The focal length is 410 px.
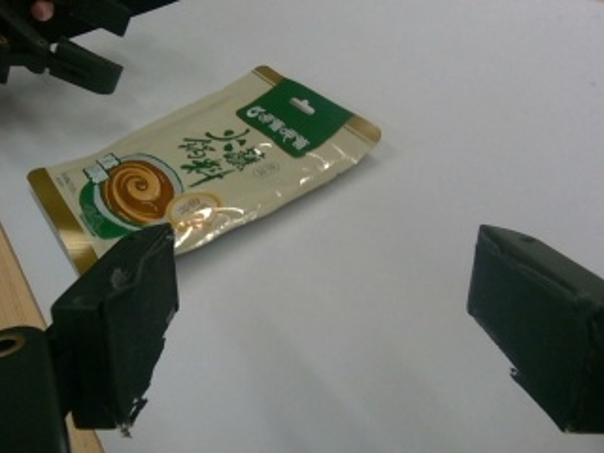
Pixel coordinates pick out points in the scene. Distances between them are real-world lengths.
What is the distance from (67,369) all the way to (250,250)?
15.3 centimetres

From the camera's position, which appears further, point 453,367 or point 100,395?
point 453,367

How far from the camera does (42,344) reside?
6.2cm

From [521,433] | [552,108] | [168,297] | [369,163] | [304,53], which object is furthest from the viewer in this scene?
[304,53]

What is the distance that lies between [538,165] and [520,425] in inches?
6.15

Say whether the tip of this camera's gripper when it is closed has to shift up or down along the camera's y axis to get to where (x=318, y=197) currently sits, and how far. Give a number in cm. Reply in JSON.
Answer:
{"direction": "up", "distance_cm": 2.3}

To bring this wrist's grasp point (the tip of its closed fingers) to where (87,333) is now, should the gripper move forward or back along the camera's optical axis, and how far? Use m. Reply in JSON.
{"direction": "back", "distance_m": 0.048}

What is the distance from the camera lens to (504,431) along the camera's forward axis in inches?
6.39

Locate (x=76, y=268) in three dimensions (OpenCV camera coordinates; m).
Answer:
(-0.118, 0.022, 0.210)

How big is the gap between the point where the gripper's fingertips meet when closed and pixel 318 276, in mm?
96

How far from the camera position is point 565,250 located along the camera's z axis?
21.4 centimetres

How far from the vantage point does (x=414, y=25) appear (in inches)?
14.31

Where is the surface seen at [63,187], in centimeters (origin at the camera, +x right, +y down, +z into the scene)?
(-14.1, -2.3, 23.6)

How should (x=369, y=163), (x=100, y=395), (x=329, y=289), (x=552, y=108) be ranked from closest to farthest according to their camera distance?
(x=100, y=395)
(x=329, y=289)
(x=369, y=163)
(x=552, y=108)

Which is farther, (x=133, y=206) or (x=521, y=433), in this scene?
(x=133, y=206)

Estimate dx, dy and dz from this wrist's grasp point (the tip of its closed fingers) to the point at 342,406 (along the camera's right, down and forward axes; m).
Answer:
(0.012, 0.067, 0.056)

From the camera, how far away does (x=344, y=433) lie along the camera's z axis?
0.533 feet

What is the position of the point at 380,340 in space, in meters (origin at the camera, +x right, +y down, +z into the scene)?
(0.035, 0.051, 0.186)

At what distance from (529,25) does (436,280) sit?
28.1 centimetres

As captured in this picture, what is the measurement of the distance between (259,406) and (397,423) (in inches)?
2.20

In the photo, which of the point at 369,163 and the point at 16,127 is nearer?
the point at 369,163

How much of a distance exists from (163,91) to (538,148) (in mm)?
267

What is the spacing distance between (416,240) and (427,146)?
7.7 centimetres

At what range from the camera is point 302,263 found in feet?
0.69

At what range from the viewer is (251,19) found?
38.4cm

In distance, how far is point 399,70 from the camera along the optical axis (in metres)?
0.32

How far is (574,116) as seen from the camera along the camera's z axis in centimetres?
27.9
